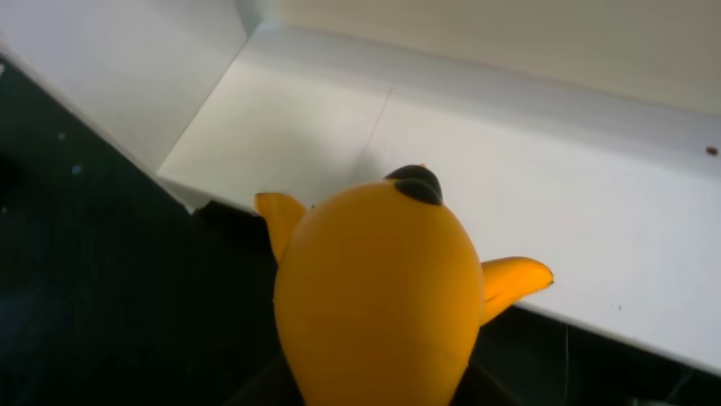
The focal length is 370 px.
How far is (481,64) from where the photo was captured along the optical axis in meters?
0.336

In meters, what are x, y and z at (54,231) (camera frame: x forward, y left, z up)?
(0.395, 0.327, -0.030)

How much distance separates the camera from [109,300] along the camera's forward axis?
35.3 centimetres

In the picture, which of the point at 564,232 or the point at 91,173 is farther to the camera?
the point at 91,173

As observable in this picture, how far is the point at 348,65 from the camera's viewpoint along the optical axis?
35.2 cm

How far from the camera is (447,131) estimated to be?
1.016 ft

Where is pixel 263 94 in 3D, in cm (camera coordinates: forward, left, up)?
(34.7, 8.7, 10.5)

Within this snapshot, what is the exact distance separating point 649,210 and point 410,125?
0.189 m

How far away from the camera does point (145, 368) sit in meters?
0.321

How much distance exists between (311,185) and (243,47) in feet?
0.615

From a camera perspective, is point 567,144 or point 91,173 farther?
point 91,173

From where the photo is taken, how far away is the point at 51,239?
39.0cm

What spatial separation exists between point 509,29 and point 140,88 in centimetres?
29.9

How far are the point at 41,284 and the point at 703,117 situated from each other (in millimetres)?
628

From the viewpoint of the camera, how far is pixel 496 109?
31.6cm

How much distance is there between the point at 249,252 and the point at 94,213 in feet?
0.625

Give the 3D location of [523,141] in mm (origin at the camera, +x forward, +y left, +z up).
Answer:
(299, -139, 51)

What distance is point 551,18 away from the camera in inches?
10.86

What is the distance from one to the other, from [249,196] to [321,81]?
133mm

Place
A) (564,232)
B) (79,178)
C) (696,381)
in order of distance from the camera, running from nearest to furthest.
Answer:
(564,232), (696,381), (79,178)

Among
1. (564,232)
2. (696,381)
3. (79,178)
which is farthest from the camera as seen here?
(79,178)

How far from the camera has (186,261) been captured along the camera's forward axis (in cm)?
36.8

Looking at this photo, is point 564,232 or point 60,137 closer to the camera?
point 564,232
